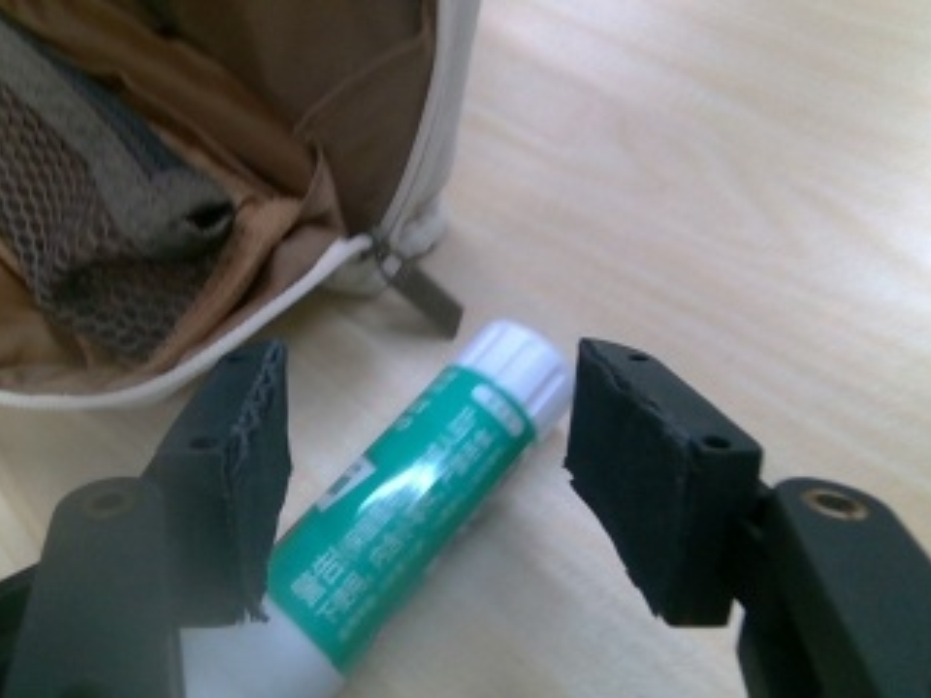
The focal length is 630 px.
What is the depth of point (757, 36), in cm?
22.1
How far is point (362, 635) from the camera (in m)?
0.108
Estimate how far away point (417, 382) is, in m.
0.155
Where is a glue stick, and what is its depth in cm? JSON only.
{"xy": [353, 554], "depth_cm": 10.9}
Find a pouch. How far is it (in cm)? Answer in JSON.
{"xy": [135, 164], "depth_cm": 12.0}
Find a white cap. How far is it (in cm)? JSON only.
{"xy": [507, 356], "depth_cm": 12.9}
